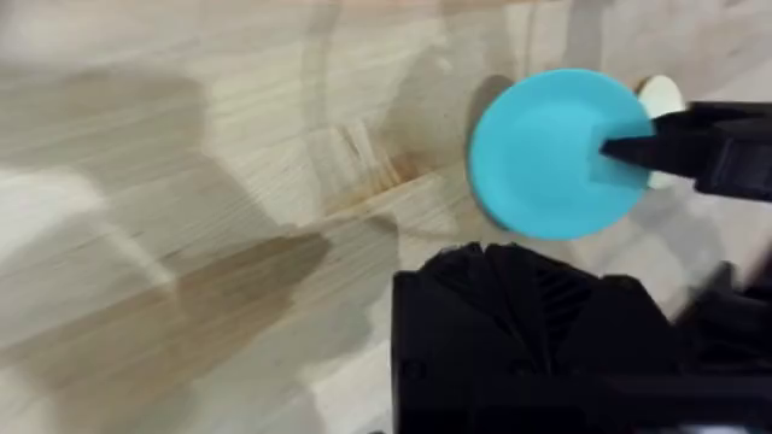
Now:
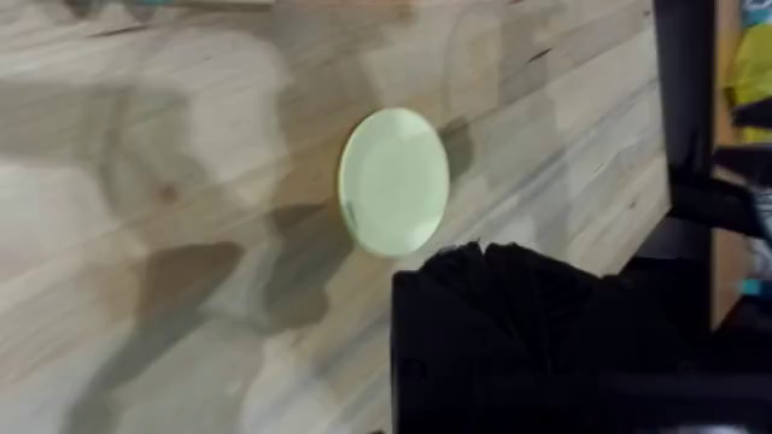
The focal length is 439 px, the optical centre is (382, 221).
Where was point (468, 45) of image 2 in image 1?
[701, 37]
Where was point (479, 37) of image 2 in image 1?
[708, 33]
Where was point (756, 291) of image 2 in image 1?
out of view
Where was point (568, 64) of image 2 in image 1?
[753, 64]
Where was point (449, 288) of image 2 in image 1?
on the gripper
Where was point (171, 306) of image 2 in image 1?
hidden
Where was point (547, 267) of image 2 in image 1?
on the gripper
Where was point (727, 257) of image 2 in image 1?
out of view
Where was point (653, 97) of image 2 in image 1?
out of view
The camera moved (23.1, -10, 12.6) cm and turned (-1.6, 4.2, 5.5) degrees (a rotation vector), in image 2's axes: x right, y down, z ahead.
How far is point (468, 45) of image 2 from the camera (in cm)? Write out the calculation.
Same point in image 1: (701, 37)
Lens distortion: small
Without the rotation = (701, 37) rotated by (1.6, -4.2, -5.5) degrees = (639, 4)
Disparity in x = 639 - 468 = 171 px
Pixels from centre = 639 - 382 = 257 px
Depth = (focal length * move right - pixels from centre * move ahead) / disparity = (439 * 23.1 - 257 * 12.6) / 171 = (10140.9 - 3238.2) / 171 = 6902.7 / 171 = 40.4 cm
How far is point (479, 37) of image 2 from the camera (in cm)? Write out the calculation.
Same point in image 1: (708, 33)
Lens distortion: small
Without the rotation = (708, 33) rotated by (1.6, -4.2, -5.5) degrees = (645, 0)
Disparity in x = 645 - 479 = 166 px
Pixels from centre = 645 - 382 = 263 px
Depth = (focal length * move right - pixels from centre * move ahead) / disparity = (439 * 23.1 - 263 * 12.6) / 166 = (10140.9 - 3313.8) / 166 = 6827.1 / 166 = 41.1 cm
